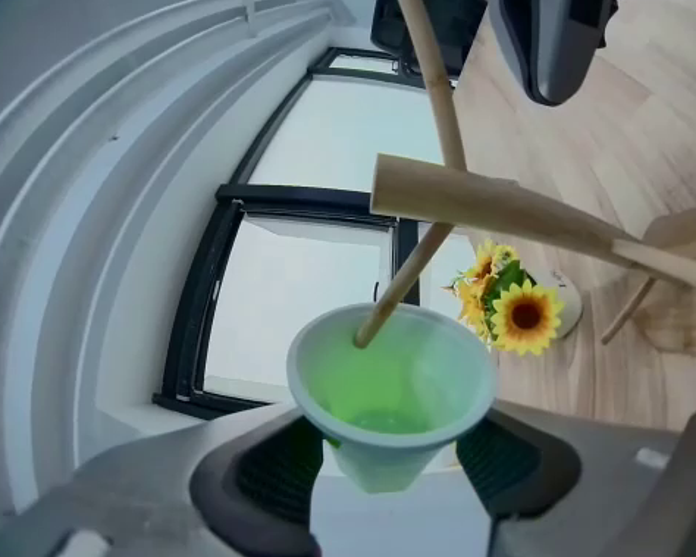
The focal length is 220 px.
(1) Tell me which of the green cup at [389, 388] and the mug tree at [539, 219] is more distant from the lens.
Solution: green cup
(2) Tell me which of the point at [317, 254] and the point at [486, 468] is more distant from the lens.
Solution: point at [317, 254]
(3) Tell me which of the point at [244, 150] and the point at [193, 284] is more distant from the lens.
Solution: point at [244, 150]
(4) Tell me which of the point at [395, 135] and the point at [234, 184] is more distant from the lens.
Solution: point at [395, 135]
